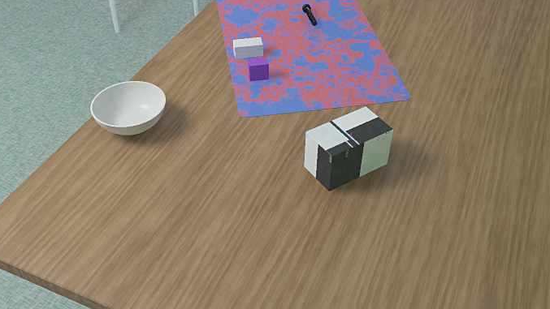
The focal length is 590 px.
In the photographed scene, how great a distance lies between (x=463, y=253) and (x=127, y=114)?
0.60m

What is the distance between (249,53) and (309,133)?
34.1 centimetres

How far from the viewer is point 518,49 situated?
1.20m

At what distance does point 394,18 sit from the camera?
1292 mm

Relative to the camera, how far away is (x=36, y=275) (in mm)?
791

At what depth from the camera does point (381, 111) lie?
1.05 m

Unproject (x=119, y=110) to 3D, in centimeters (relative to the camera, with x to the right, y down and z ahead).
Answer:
(-27.8, -7.9, 104.2)

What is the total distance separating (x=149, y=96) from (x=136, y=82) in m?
0.03

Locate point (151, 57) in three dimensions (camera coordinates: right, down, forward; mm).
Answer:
(-533, -421, 2514)

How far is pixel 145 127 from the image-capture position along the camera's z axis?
972 mm

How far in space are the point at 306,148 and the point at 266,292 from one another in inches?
9.69

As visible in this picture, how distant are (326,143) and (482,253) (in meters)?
0.27

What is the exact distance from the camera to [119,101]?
104.5 centimetres

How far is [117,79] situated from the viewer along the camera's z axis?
7.857 feet

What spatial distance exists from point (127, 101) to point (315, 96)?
0.34 metres

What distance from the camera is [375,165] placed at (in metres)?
0.94

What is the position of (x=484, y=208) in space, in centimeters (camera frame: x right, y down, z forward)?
(31.0, 7.9, 88.6)

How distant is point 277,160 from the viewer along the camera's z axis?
0.96m
